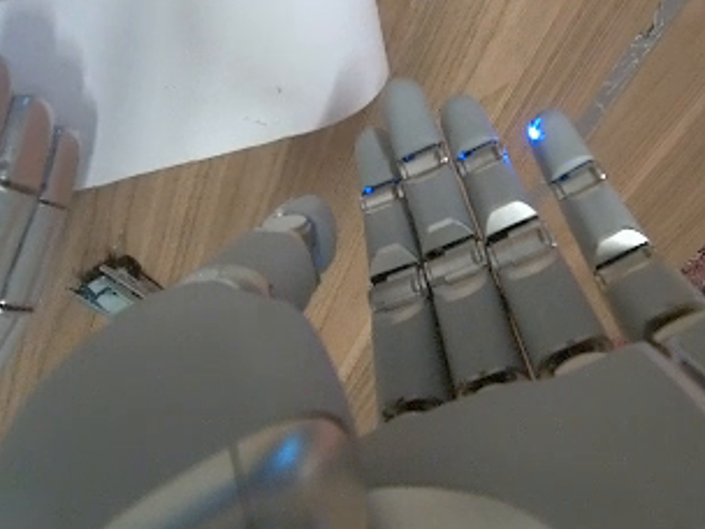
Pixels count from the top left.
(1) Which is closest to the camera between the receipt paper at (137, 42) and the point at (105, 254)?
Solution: the receipt paper at (137, 42)
